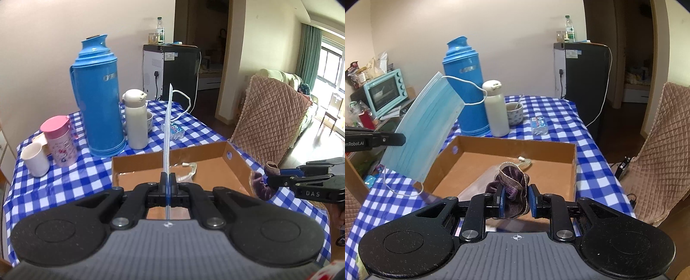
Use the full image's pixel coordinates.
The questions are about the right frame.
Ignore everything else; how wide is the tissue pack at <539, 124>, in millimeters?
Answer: 53mm
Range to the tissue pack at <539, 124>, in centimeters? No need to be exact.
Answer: 53cm
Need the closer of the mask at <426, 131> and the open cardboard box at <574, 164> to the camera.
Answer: the mask
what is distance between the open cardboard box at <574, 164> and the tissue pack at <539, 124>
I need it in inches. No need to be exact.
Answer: 9in
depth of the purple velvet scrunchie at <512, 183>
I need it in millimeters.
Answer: 128mm
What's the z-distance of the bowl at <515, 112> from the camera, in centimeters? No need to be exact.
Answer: 56cm
